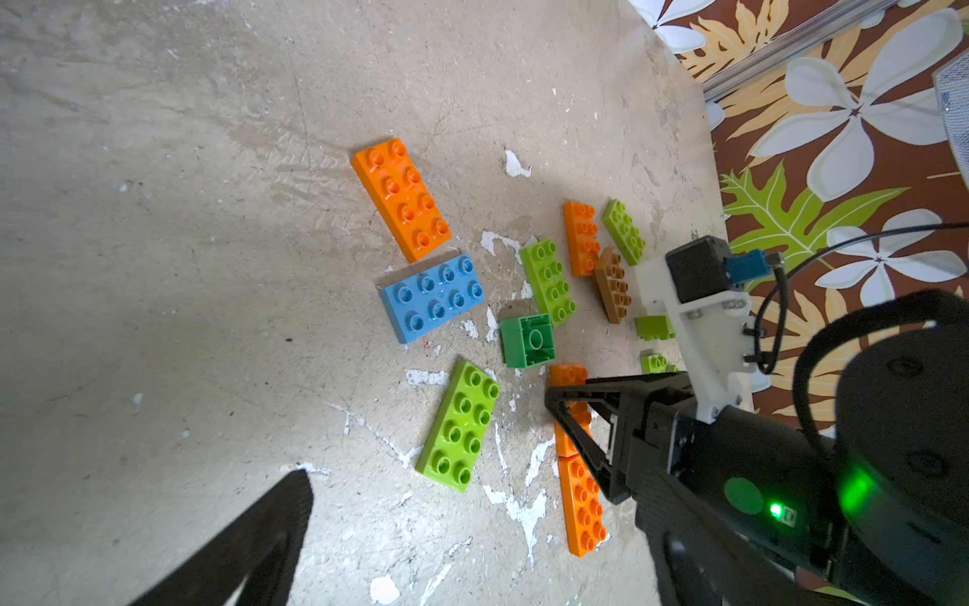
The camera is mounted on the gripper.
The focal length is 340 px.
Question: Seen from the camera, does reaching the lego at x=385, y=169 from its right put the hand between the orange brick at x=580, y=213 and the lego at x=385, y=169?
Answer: yes

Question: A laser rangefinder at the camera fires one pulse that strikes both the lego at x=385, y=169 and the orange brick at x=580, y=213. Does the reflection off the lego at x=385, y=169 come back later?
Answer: no

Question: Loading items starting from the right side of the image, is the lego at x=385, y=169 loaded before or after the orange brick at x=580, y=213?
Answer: after

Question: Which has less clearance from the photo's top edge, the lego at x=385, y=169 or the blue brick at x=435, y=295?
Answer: the lego

